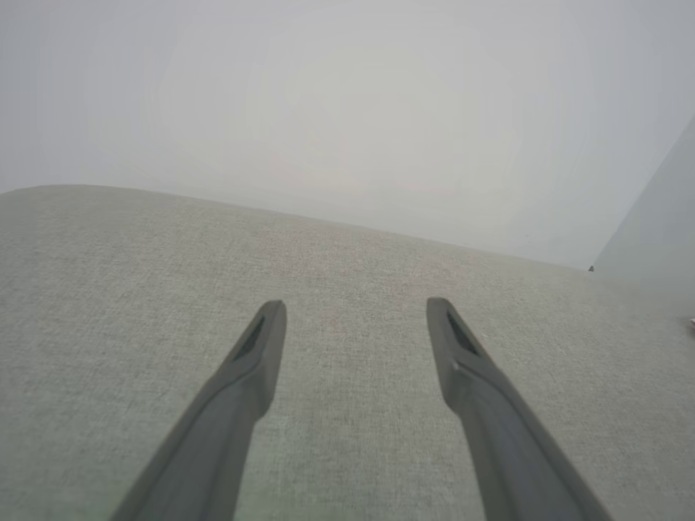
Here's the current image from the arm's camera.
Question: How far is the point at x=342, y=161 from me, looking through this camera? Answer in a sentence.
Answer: The camera is separated from the point at x=342, y=161 by 56.0 cm.

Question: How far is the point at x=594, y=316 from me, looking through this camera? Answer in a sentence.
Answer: The camera is separated from the point at x=594, y=316 by 30.6 cm.

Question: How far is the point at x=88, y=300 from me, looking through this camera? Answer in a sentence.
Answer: The camera is separated from the point at x=88, y=300 by 22.4 cm.

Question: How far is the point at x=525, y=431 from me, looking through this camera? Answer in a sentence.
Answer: The camera is separated from the point at x=525, y=431 by 6.1 cm.

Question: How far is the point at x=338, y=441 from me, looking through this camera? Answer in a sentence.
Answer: The camera is separated from the point at x=338, y=441 by 17.6 cm.

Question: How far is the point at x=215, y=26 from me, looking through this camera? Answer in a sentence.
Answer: The camera is separated from the point at x=215, y=26 by 45.7 cm.

